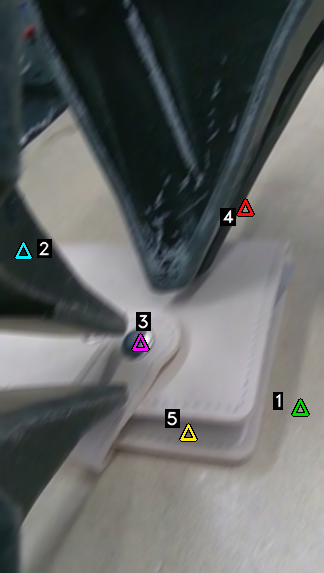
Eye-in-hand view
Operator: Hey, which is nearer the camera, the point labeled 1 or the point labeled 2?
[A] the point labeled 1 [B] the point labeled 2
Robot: [B]
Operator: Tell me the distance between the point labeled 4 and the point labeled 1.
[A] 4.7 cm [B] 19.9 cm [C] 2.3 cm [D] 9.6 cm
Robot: [D]
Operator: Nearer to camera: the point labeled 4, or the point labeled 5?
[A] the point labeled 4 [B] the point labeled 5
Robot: [B]
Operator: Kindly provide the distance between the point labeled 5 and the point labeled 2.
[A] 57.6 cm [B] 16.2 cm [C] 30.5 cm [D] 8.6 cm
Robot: [D]
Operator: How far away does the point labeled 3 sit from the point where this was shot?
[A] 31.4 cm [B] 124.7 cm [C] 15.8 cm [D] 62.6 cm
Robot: [C]
